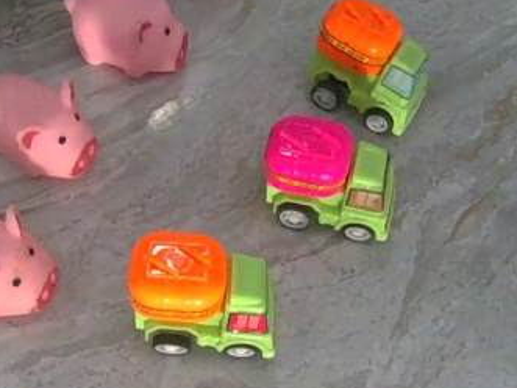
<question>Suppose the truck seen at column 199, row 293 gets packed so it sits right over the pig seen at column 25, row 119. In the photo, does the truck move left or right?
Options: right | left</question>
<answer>left</answer>
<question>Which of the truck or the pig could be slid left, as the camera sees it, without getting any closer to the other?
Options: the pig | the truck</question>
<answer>the pig</answer>
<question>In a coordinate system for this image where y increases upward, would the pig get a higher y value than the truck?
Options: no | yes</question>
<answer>yes</answer>
